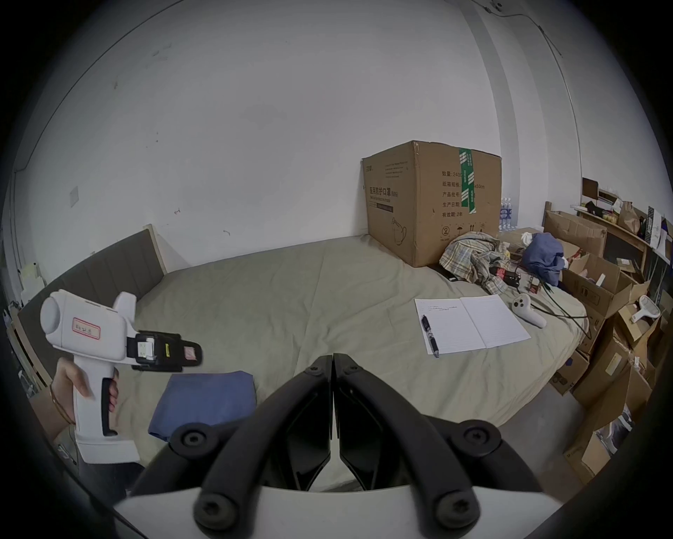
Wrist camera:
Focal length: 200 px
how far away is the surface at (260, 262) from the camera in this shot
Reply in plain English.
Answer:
The surface at (260, 262) sits about 101.3 cm away.
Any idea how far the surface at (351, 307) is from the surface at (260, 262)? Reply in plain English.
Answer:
Best guess: 64.6 cm.
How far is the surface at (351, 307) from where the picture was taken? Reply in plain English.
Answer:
Its depth is about 56.9 cm.
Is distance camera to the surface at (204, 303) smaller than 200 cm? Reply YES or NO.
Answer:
YES.
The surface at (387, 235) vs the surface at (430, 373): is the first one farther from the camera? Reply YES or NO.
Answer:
YES.
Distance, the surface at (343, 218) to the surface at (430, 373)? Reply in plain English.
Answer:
Roughly 108.0 cm in a straight line.
